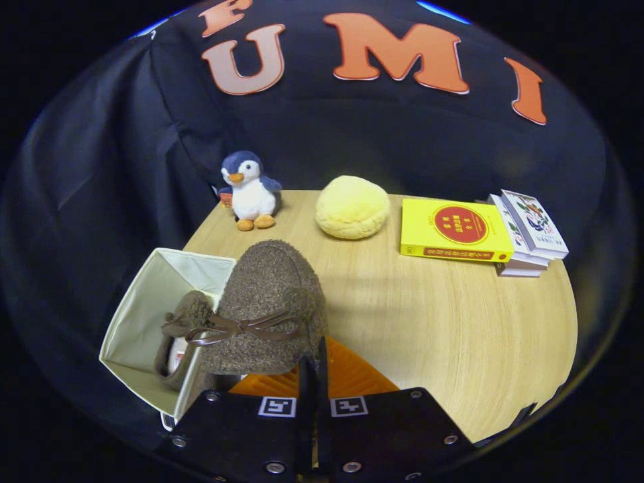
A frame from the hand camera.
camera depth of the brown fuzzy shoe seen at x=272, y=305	136 mm
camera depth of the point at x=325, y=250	490 mm
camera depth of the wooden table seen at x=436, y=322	339 mm
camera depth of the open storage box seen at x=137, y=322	250 mm
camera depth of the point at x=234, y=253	513 mm
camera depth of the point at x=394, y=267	437 mm
